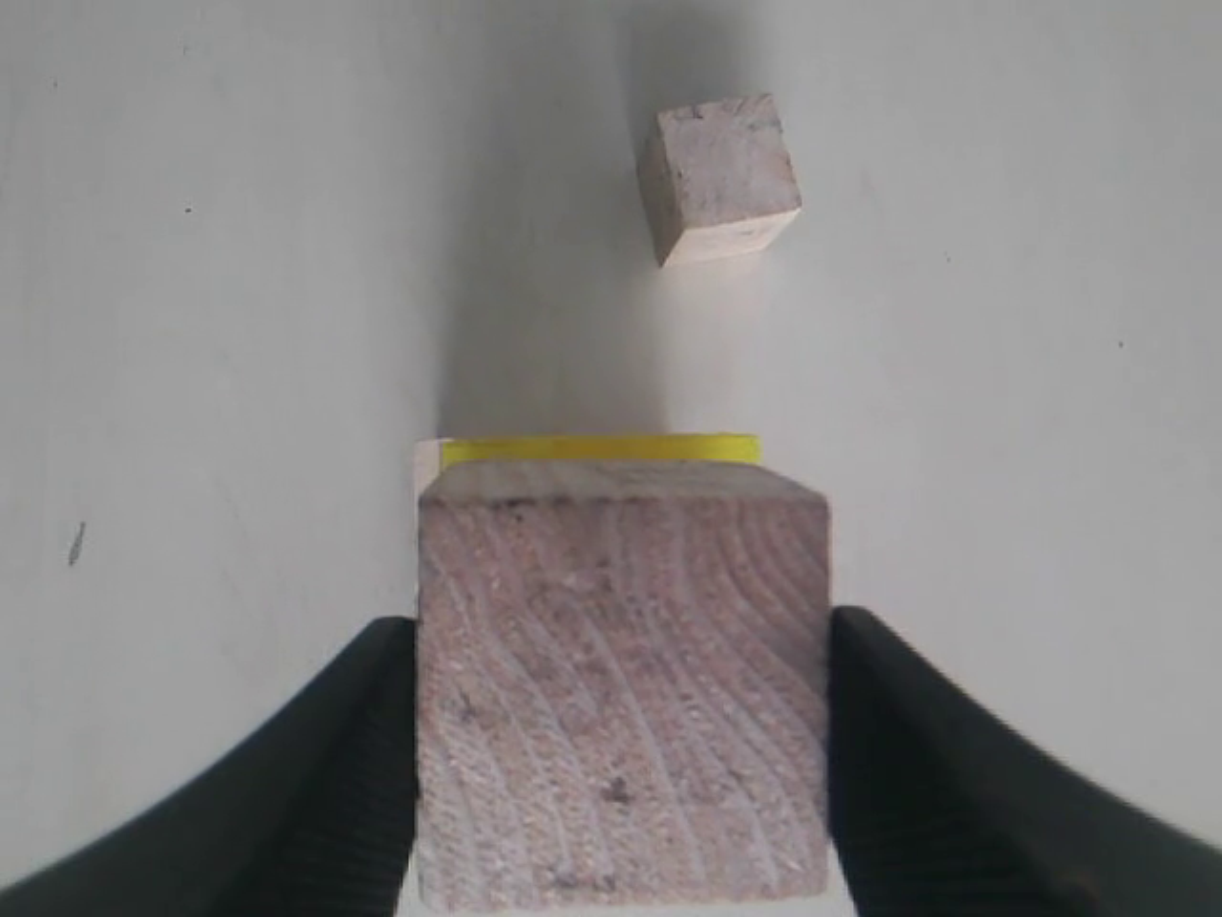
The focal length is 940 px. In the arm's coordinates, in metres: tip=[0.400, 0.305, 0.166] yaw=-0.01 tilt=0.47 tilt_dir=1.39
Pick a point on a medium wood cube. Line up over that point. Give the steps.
Medium wood cube: pixel (715, 170)
Spot straight below the gripper: (619, 687)
Offset right in the picture ≈ 0.047 m
Offset up in the picture ≈ 0.129 m
Picture right, in the arm's axes = (cos(yaw), sin(yaw)) = (cos(-0.01), sin(-0.01)) = (1.000, -0.010)
Picture up, in the arm's axes = (-sin(yaw), cos(yaw)) = (0.010, 1.000)
Move = offset right * picture right + offset up * picture up = 0.047 * (1.000, -0.010) + 0.129 * (0.010, 1.000) = (0.048, 0.129) m
New position = tip + move = (0.400, 0.305) + (0.048, 0.129) = (0.448, 0.434) m
Length of the move = sqrt(0.048^2 + 0.129^2) = 0.138 m
Already lined up (within 0.02 m)? 0.138 >= 0.02, so no
